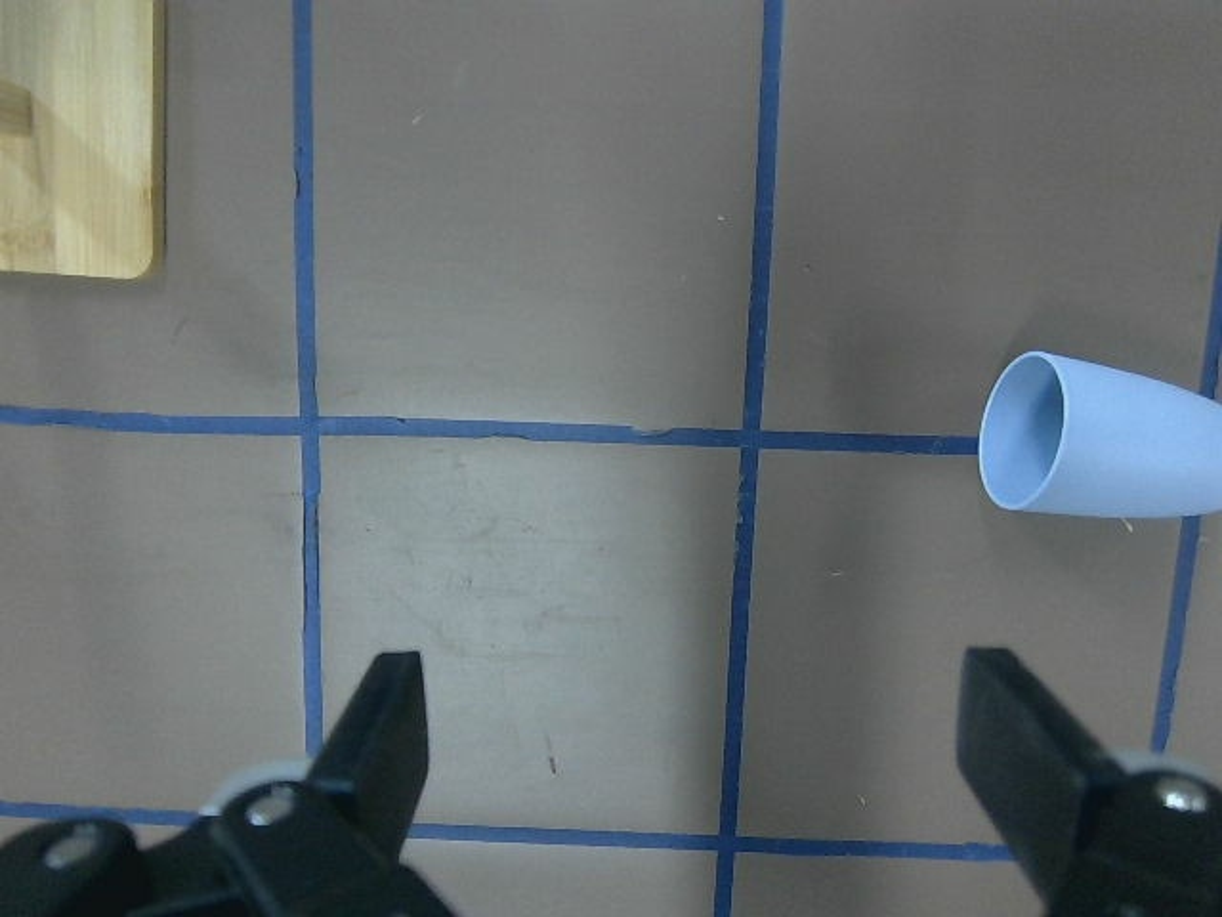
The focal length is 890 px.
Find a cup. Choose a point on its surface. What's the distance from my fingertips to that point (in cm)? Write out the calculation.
Where the fingertips would meet: at (690, 672), depth ~ 15.9 cm
Cup: at (1083, 438), depth ~ 40.1 cm
Ahead = object depth - fingertip depth = 40.1 - 15.9 = 24.2 cm
Right of the fingertips ~ 19.4 cm
Down from the fingertips ~ -4.6 cm
Total distance = sqrt(ahead**2 + right**2 + down**2) = sqrt(24.2**2 + 19.4**2 + (-4.6)**2) = 31.4 cm
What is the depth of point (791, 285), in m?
0.466
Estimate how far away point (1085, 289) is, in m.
0.464
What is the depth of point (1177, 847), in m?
0.090
